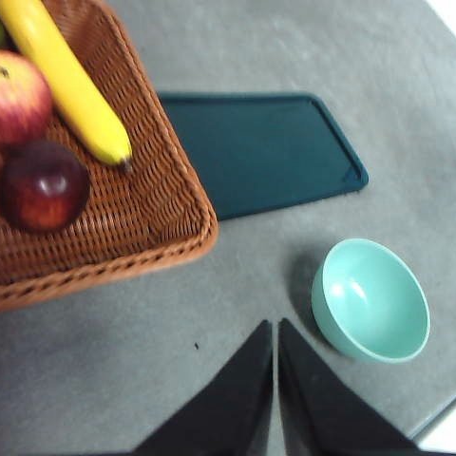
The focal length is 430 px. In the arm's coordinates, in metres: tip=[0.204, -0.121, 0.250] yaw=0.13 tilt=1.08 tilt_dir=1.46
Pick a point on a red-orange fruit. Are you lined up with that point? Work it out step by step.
Red-orange fruit: pixel (2, 96)
Spot straight below the gripper: below the picture
Offset right in the picture ≈ -0.148 m
Offset up in the picture ≈ 0.208 m
Picture right, in the arm's axes = (cos(yaw), sin(yaw)) = (cos(0.13), sin(0.13)) = (0.992, 0.130)
Picture up, in the arm's axes = (-sin(yaw), cos(yaw)) = (-0.130, 0.992)
Move = offset right · picture right + offset up · picture up = -0.148 · (0.992, 0.130) + 0.208 · (-0.130, 0.992) = (-0.174, 0.187) m
New position = tip + move = (0.204, -0.121) + (-0.174, 0.187) = (0.030, 0.066) m
Distance to move = √((-0.174)² + 0.187²) = 0.255 m
Lined up (within 0.02 m)? 0.255 ≥ 0.02, so no
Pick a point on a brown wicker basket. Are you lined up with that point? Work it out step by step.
Brown wicker basket: pixel (164, 215)
Spot straight below the gripper: below the picture
Offset right in the picture ≈ -0.019 m
Offset up in the picture ≈ 0.184 m
Picture right, in the arm's axes = (cos(yaw), sin(yaw)) = (cos(0.13), sin(0.13)) = (0.992, 0.130)
Picture up, in the arm's axes = (-sin(yaw), cos(yaw)) = (-0.130, 0.992)
Move = offset right · picture right + offset up · picture up = -0.019 · (0.992, 0.130) + 0.184 · (-0.130, 0.992) = (-0.043, 0.180) m
New position = tip + move = (0.204, -0.121) + (-0.043, 0.180) = (0.161, 0.059) m
Distance to move = √((-0.043)² + 0.180²) = 0.185 m
Lined up (within 0.02 m)? 0.185 ≥ 0.02, so no
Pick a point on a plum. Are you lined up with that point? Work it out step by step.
Plum: pixel (43, 186)
Spot straight below the gripper: below the picture
Offset right in the picture ≈ -0.103 m
Offset up in the picture ≈ 0.150 m
Picture right, in the arm's axes = (cos(yaw), sin(yaw)) = (cos(0.13), sin(0.13)) = (0.992, 0.130)
Picture up, in the arm's axes = (-sin(yaw), cos(yaw)) = (-0.130, 0.992)
Move = offset right · picture right + offset up · picture up = -0.103 · (0.992, 0.130) + 0.150 · (-0.130, 0.992) = (-0.122, 0.135) m
New position = tip + move = (0.204, -0.121) + (-0.122, 0.135) = (0.082, 0.014) m
Distance to move = √((-0.122)² + 0.135²) = 0.182 m
Lined up (within 0.02 m)? 0.182 ≥ 0.02, so no
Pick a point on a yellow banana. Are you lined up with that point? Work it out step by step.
Yellow banana: pixel (65, 80)
Spot straight below the gripper: below the picture
Offset right in the picture ≈ -0.123 m
Offset up in the picture ≈ 0.269 m
Picture right, in the arm's axes = (cos(yaw), sin(yaw)) = (cos(0.13), sin(0.13)) = (0.992, 0.130)
Picture up, in the arm's axes = (-sin(yaw), cos(yaw)) = (-0.130, 0.992)
Move = offset right · picture right + offset up · picture up = -0.123 · (0.992, 0.130) + 0.269 · (-0.130, 0.992) = (-0.157, 0.251) m
New position = tip + move = (0.204, -0.121) + (-0.157, 0.251) = (0.047, 0.130) m
Distance to move = √((-0.157)² + 0.251²) = 0.296 m
Lined up (within 0.02 m)? 0.296 ≥ 0.02, so no
